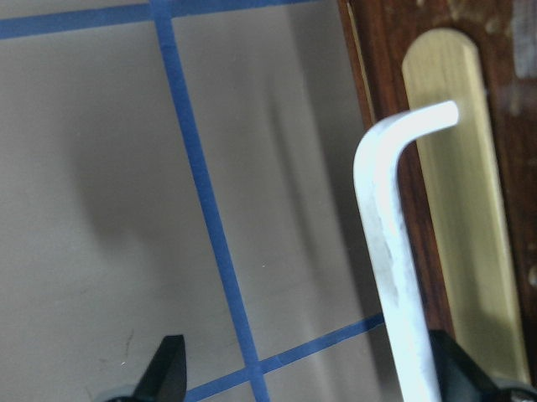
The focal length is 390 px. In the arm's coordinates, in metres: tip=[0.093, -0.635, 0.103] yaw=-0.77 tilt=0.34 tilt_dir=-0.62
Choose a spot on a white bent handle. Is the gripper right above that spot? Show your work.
White bent handle: pixel (383, 144)
Where the gripper would land: (239, 280)
Error right in the picture ≈ 0.019 m
Error up in the picture ≈ 0.078 m
Picture right, in the arm's axes = (cos(yaw), sin(yaw)) = (cos(-0.77), sin(-0.77)) = (0.718, -0.696)
Picture up, in the arm's axes = (-sin(yaw), cos(yaw)) = (0.696, 0.718)
Move = error right × picture right + error up × picture up = 0.019 × (0.718, -0.696) + 0.078 × (0.696, 0.718) = (0.068, 0.043) m
Goal = tip + move = (0.093, -0.635) + (0.068, 0.043) = (0.161, -0.592) m
Distance to move = √(0.068² + 0.043²) = 0.080 m
Lined up (within 0.02 m)? 0.080 ≥ 0.02, so no
